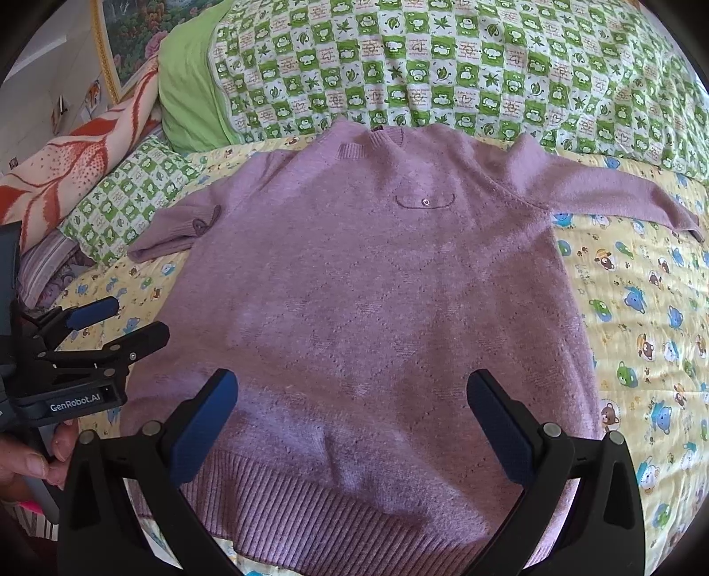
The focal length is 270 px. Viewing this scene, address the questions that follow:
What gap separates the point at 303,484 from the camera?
14.3cm

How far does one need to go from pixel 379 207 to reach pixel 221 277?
0.673 feet

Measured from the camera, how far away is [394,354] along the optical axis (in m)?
0.197

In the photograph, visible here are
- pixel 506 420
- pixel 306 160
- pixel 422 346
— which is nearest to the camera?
pixel 506 420

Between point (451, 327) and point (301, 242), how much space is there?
0.188 meters

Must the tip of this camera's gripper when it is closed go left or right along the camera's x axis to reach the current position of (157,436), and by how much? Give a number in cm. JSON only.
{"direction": "left", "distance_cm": 5.8}

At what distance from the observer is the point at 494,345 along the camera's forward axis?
0.581 ft

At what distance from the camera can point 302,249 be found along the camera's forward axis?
29.3 cm

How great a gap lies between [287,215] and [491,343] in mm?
288

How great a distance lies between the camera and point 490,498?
0.365ft

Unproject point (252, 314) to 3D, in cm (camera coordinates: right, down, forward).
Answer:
(-9.0, 2.0, 23.4)

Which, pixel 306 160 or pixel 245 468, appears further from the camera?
pixel 306 160

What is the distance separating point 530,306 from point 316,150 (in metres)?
0.376

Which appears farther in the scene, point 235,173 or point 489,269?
point 235,173

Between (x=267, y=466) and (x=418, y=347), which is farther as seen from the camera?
(x=418, y=347)

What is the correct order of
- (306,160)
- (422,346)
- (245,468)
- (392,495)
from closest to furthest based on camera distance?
(392,495) → (245,468) → (422,346) → (306,160)

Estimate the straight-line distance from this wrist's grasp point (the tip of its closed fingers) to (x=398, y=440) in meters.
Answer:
0.061

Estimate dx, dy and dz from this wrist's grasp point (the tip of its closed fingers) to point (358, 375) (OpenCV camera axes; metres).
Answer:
(0.003, 0.024, 0.062)

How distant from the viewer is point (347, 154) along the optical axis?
1.308 ft

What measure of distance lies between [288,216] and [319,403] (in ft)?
0.846

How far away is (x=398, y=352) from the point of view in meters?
0.198

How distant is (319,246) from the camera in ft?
0.956

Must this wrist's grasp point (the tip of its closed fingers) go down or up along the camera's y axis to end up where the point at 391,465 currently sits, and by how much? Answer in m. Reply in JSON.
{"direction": "down", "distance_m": 0.056}

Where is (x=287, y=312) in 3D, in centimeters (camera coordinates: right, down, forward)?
(-5.6, 1.7, 23.0)

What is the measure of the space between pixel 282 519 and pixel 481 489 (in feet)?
0.415

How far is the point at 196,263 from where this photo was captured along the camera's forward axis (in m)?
0.319

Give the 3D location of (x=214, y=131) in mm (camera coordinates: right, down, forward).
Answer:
(-327, -383, 503)
